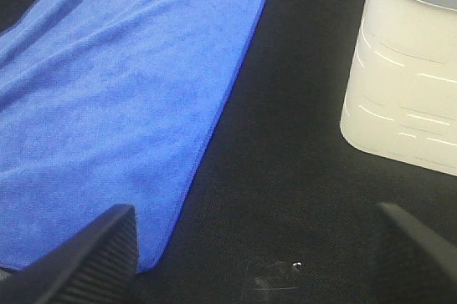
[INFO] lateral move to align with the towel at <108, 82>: left: 15.5 centimetres
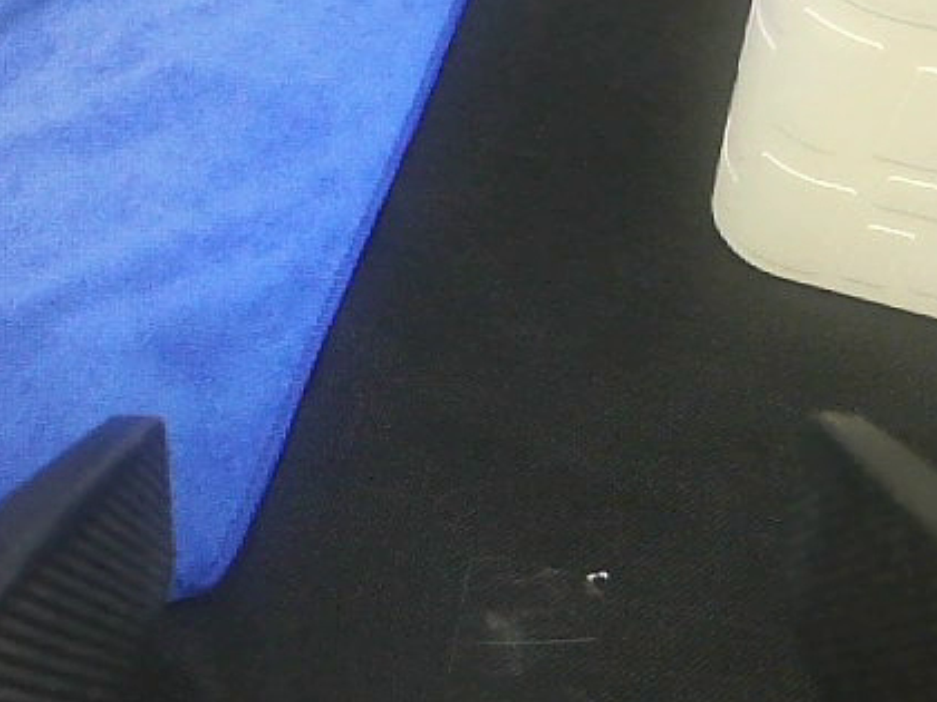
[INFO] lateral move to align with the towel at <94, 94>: left: 15.5 centimetres
